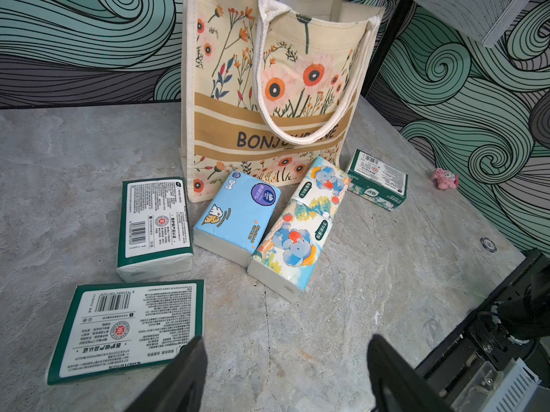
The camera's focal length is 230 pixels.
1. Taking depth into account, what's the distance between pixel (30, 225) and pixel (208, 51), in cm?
34.9 centimeters
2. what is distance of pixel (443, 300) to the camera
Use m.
0.434 meters
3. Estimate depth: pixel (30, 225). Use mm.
356 millimeters
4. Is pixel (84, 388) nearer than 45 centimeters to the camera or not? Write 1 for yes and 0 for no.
1
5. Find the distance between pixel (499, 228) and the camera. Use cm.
65.7 centimeters
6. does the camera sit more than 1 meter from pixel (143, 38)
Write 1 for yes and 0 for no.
0
